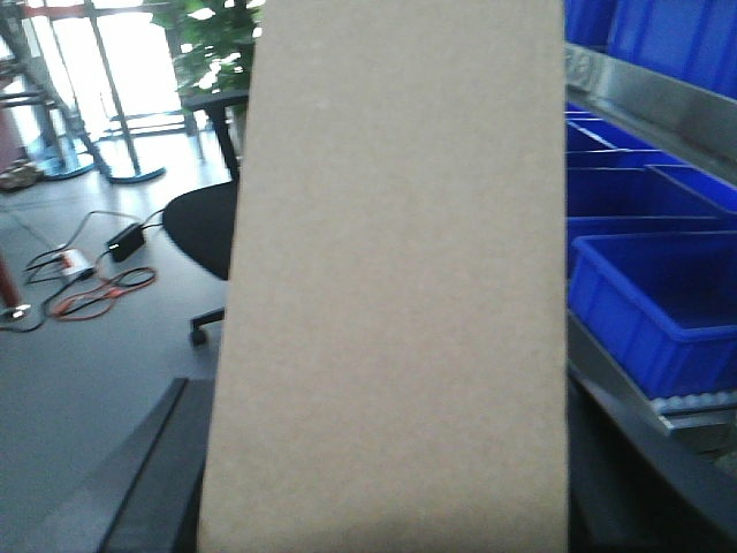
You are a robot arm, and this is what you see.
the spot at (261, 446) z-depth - 76 millimeters
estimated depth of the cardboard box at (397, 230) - 79 millimeters
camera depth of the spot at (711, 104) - 737 millimeters
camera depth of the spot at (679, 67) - 823 millimeters
